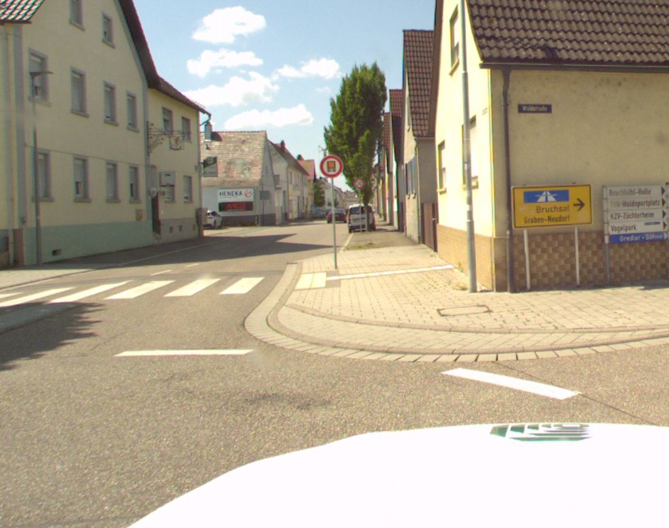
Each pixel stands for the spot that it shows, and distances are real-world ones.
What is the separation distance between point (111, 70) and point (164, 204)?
8.35 metres

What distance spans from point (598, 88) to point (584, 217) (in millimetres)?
2270

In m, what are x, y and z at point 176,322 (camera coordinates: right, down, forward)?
(-2.09, 0.80, 10.33)

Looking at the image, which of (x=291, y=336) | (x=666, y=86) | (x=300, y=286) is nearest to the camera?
(x=291, y=336)

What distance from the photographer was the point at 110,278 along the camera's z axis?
1858 cm

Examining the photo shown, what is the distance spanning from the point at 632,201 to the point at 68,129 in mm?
22965

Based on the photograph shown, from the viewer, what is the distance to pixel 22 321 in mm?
10990

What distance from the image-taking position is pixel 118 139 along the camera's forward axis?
3132 cm

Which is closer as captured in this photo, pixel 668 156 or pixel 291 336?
pixel 291 336

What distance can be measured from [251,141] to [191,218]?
81.8 ft

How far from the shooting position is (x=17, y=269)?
2335 centimetres

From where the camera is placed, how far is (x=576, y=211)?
31.5 feet

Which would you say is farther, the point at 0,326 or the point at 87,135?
the point at 87,135

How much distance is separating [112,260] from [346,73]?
55.1ft

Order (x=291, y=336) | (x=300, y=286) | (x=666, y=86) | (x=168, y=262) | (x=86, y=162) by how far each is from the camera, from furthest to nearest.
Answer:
(x=86, y=162), (x=168, y=262), (x=300, y=286), (x=666, y=86), (x=291, y=336)

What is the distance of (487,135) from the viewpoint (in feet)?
32.7

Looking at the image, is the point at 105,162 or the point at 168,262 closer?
the point at 168,262

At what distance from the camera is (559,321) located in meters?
7.48

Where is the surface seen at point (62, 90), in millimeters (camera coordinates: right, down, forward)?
(-9472, -6543, 26552)

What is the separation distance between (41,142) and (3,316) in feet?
49.3

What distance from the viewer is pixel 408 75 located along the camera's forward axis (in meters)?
25.1

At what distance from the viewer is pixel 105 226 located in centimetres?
3007

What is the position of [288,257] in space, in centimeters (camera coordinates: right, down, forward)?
(-129, -30, 2293)
